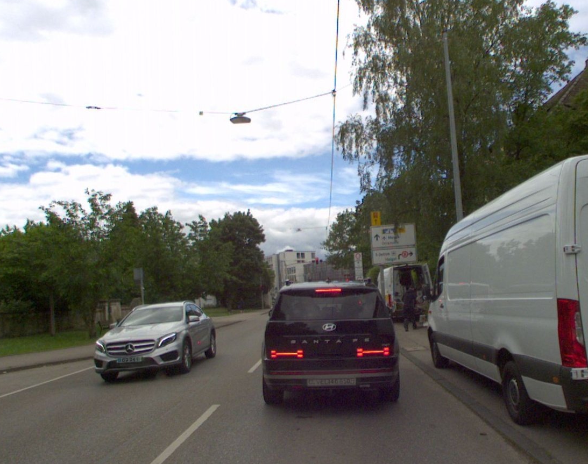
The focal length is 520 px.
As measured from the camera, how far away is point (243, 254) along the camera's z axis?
212ft

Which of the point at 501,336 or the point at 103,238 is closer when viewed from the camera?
the point at 501,336

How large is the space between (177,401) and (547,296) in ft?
17.2

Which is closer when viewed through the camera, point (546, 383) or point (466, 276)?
point (546, 383)

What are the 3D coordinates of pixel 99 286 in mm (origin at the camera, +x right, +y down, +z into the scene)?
(-8335, 2420, 23031)

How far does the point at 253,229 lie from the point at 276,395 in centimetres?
5465

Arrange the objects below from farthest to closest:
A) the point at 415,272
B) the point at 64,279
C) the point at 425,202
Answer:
the point at 415,272 > the point at 64,279 > the point at 425,202

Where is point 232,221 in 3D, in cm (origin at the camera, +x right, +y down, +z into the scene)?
(-696, -106, 6144)

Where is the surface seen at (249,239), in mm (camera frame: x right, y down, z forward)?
(-5089, 1047, 62900)

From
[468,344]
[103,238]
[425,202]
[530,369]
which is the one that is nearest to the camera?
[530,369]

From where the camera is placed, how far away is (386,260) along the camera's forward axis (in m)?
23.2

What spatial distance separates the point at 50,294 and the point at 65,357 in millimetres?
11226

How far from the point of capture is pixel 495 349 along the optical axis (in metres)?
6.09

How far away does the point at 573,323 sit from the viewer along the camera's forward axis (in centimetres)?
423

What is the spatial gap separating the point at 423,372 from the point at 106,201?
17.6 m

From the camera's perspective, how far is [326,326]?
21.0ft

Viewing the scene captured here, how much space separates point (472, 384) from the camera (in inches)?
306

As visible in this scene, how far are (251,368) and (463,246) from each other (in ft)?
17.4

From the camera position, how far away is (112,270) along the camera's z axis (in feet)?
74.4

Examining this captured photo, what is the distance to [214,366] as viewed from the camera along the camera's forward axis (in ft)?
37.5

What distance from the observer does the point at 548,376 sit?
446 cm

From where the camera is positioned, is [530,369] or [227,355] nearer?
[530,369]

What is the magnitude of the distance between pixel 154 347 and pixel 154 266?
22.8 metres
